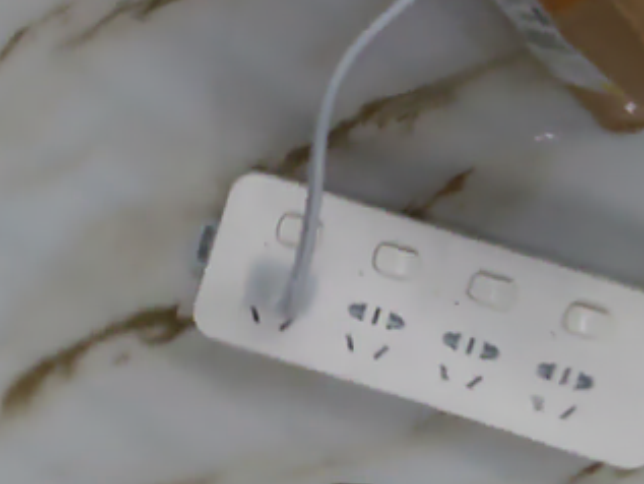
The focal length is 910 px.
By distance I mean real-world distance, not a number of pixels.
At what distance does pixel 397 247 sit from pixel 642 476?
6.65 inches

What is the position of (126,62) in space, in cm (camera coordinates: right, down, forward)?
(-8.6, -7.9, 40.2)

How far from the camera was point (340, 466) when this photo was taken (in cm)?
43.2

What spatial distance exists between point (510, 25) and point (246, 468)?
0.23m

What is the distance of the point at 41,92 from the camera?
40.0 centimetres

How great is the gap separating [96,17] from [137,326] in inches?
5.46

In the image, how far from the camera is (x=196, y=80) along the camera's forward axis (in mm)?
405

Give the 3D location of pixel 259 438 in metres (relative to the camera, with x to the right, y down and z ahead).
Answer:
(-0.029, 0.092, 0.428)

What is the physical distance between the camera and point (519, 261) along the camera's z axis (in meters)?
0.40

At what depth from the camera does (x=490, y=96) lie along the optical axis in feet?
1.37

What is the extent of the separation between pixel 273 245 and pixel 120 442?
0.405ft

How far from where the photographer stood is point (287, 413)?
1.402ft

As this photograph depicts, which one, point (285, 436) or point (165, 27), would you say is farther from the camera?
point (285, 436)

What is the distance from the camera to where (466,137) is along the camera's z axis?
0.42m

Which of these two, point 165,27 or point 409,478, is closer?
point 165,27

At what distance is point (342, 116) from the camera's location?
0.41 m

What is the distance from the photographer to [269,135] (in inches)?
16.16

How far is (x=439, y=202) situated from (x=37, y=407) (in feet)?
0.68

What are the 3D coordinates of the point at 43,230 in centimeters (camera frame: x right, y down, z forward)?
(-12.6, -0.5, 40.8)

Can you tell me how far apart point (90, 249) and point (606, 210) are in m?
0.23
